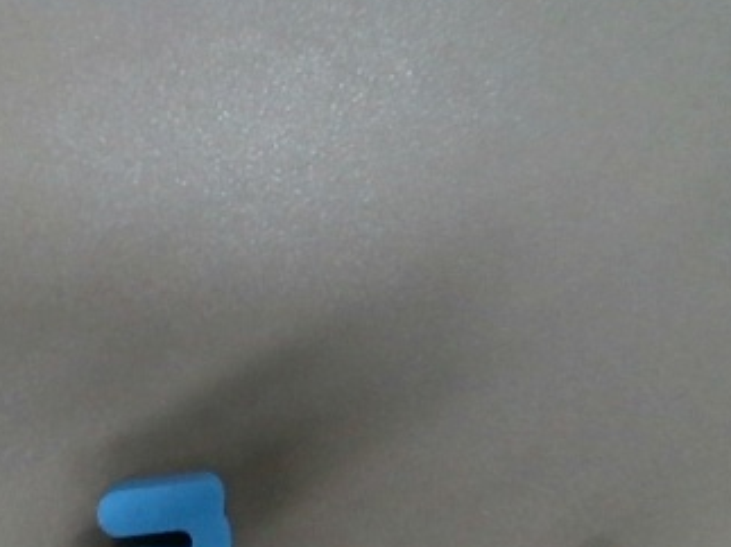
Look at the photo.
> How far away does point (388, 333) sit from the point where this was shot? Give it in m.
0.168 m
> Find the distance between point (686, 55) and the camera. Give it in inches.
6.9 in
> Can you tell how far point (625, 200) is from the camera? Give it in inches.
6.9 in
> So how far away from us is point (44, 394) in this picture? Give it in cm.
15.8 cm
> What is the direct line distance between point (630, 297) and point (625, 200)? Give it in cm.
1.8 cm
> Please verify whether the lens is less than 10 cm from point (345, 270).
no
